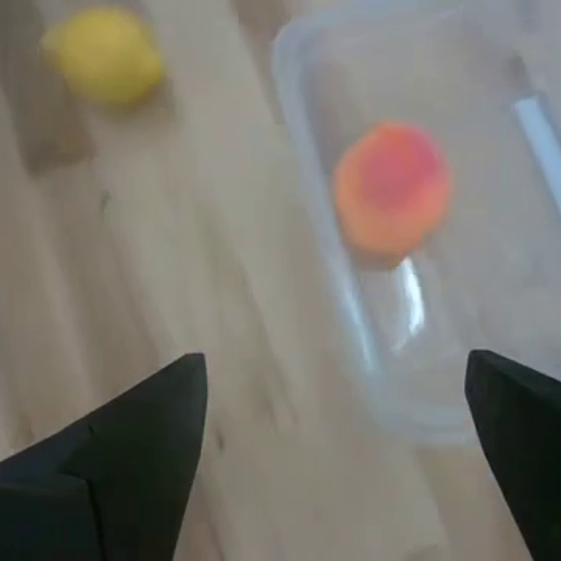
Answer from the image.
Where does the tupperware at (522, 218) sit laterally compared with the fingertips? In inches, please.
right: 4.1
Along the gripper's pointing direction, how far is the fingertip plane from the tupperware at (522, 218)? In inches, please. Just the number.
5.9
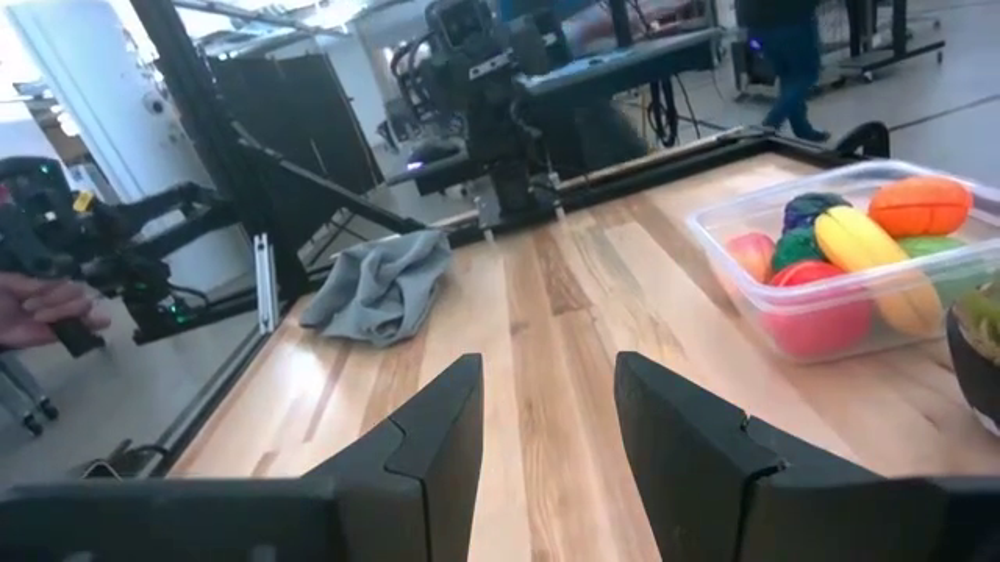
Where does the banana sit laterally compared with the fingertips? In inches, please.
right: 8.2
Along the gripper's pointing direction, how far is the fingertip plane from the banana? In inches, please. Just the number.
7.9
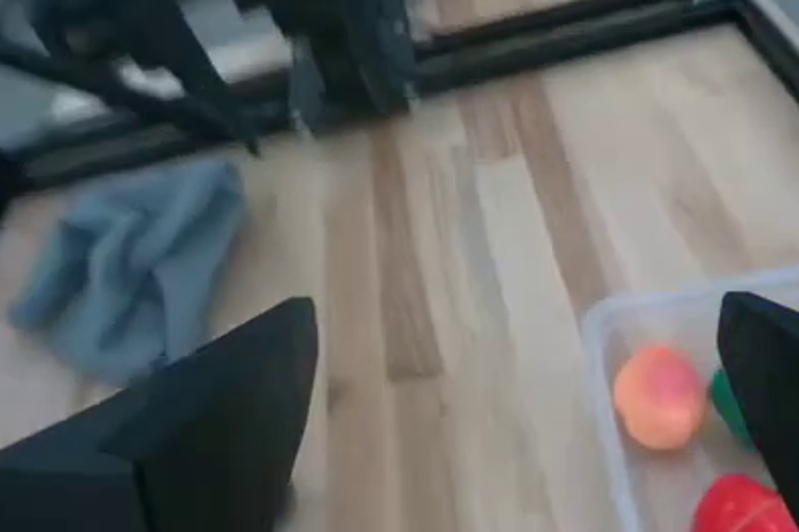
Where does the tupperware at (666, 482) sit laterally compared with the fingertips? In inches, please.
right: 4.2
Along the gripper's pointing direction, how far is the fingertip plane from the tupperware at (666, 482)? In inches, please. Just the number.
7.5
